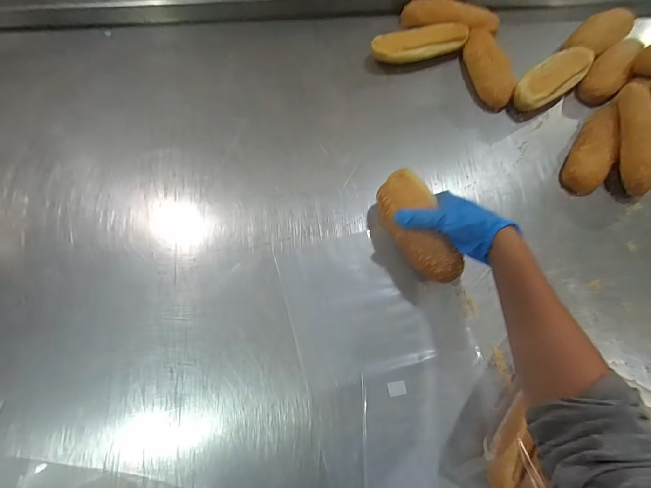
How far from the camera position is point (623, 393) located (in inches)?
10.08

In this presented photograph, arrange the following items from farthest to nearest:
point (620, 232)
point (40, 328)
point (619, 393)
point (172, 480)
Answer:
point (620, 232)
point (40, 328)
point (172, 480)
point (619, 393)

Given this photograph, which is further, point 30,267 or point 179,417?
point 30,267

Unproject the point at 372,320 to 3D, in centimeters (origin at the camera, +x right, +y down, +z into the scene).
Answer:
(6.4, 10.5, 46.1)

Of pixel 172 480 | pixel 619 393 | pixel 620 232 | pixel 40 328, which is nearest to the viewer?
pixel 619 393

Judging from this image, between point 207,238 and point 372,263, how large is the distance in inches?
9.68

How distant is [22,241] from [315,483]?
0.52m

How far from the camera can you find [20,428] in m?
0.41

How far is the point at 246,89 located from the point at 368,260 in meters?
0.39

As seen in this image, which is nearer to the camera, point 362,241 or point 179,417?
point 179,417

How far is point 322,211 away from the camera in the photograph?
1.697ft

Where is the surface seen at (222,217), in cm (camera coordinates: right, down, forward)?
(-15.7, -4.1, 51.1)

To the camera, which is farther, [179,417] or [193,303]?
[193,303]

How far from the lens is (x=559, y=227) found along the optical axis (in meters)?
0.52

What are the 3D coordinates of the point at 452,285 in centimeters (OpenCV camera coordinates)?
(17.8, 5.8, 47.3)

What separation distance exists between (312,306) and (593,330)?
0.39 meters

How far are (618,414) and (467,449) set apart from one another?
8.19 inches

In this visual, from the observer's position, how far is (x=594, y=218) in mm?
515

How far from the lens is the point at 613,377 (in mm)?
265

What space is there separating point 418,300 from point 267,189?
280 millimetres

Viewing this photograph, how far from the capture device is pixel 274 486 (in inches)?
15.64

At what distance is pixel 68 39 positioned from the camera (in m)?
0.68

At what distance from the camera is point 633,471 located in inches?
8.64
